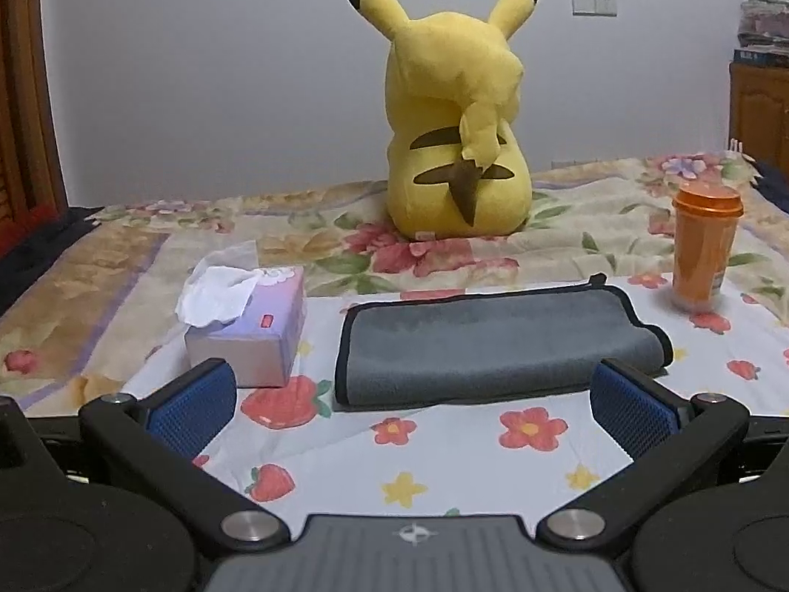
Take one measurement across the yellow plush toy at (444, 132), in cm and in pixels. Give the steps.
Real size ~ 35.2 cm
Edge pixels: (443, 12), (446, 235)
Apparent size = sqrt((446 - 443)**2 + (235 - 12)**2) = 223 px
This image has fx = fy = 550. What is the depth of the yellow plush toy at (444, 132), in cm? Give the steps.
Distance from the camera = focal length * real size / apparent size = 550 * 35.2 / 223 = 86.8 cm
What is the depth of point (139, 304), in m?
0.650
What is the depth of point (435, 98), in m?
0.814
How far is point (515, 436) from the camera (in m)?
0.400
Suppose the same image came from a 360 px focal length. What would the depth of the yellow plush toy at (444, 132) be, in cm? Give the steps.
Distance from the camera = focal length * real size / apparent size = 360 * 35.2 / 223 = 56.8 cm
